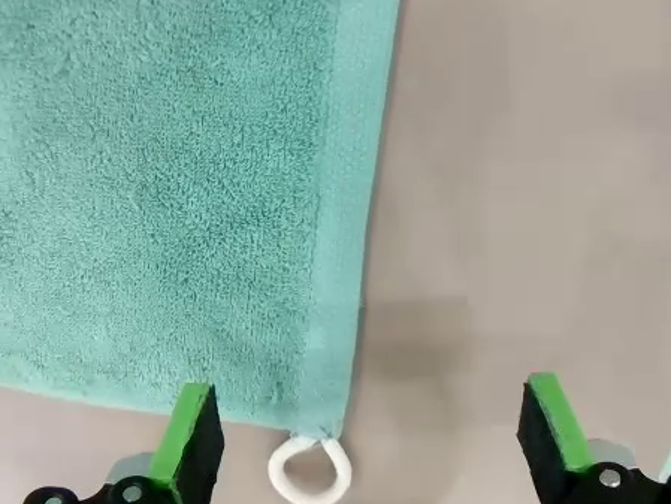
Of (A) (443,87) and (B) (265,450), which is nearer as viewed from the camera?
(A) (443,87)

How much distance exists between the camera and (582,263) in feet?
0.559

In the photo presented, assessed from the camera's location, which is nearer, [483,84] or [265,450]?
[483,84]

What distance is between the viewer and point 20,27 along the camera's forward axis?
0.467ft

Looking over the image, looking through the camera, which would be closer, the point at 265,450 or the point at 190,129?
the point at 190,129

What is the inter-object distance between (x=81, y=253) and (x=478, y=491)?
0.552 feet

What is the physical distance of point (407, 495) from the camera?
19.1 cm

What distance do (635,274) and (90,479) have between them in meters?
0.219

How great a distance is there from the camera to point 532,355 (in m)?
0.178

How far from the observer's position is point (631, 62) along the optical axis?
153mm

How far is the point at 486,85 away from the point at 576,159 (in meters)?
0.039

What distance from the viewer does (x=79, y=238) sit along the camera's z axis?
16.1 centimetres

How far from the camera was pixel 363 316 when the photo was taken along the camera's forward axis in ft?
0.562

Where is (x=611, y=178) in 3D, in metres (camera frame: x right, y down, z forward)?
(0.092, -0.024, 0.163)

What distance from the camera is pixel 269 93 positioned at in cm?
15.3

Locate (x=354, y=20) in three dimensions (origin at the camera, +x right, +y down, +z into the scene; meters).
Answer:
(0.005, -0.067, 0.148)

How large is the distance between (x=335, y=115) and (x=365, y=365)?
8.0cm

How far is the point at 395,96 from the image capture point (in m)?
0.155

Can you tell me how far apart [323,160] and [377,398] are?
0.081 metres

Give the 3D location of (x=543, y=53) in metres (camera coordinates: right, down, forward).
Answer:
(0.064, -0.062, 0.152)

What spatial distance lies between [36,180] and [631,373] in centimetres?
22.2
